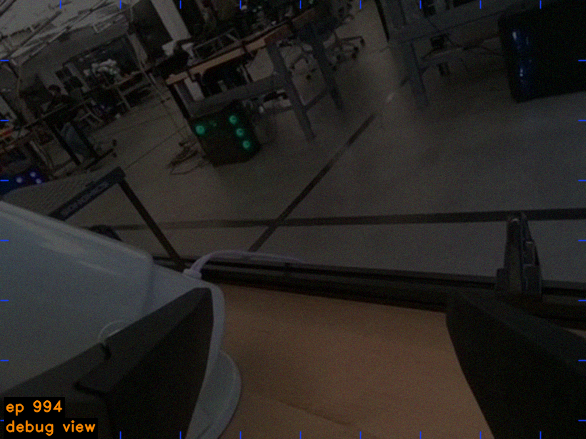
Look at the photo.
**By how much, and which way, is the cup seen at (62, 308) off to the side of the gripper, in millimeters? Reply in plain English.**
The left-right offset of the cup seen at (62, 308) with respect to the end effector is 133 mm left.

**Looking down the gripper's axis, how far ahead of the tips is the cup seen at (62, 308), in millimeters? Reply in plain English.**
In the pointing direction, the distance still to close between the jaws and the cup seen at (62, 308) is 98 mm.

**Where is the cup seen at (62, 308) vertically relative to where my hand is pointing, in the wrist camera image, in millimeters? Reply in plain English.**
The up/down move of the end effector in its own frame that lines it up with the cup seen at (62, 308) is 59 mm down.

